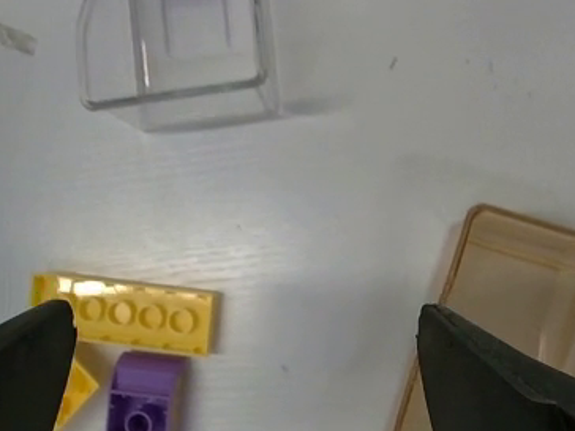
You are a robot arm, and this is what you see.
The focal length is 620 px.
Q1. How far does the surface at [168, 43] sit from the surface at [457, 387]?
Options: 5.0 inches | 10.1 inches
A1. 10.1 inches

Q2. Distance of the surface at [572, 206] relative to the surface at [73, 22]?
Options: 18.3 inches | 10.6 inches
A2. 10.6 inches

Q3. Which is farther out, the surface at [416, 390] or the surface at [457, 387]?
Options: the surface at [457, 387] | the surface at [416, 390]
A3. the surface at [416, 390]

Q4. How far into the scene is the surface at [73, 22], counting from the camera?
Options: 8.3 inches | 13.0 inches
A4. 13.0 inches

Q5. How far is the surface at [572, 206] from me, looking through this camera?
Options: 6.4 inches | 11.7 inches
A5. 11.7 inches

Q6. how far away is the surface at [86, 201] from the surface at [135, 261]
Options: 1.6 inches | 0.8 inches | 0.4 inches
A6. 1.6 inches

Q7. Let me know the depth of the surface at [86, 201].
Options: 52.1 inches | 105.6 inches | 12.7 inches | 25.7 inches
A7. 12.7 inches

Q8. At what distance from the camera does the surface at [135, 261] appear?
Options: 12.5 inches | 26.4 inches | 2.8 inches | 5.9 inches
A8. 12.5 inches

